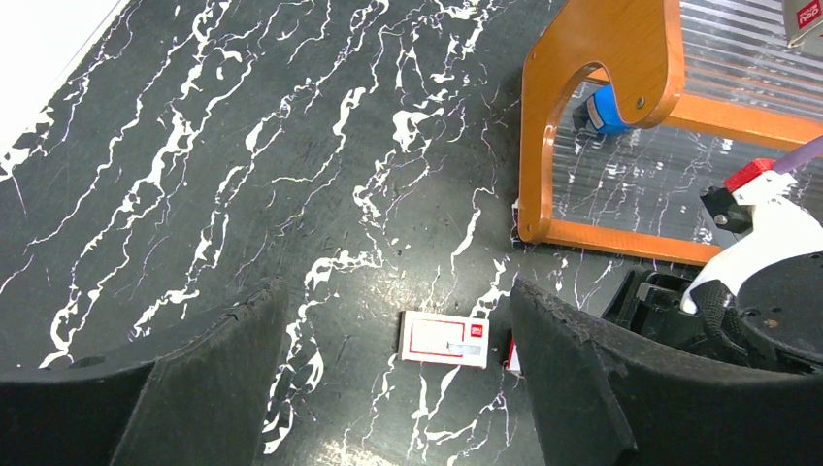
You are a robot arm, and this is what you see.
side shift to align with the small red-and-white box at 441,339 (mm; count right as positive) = +31
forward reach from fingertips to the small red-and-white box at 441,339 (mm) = 65
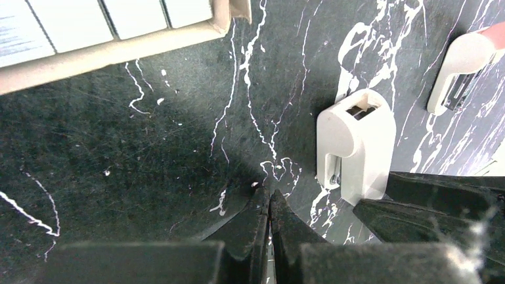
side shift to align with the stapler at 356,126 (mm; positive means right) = +39
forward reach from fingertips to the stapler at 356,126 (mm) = 10
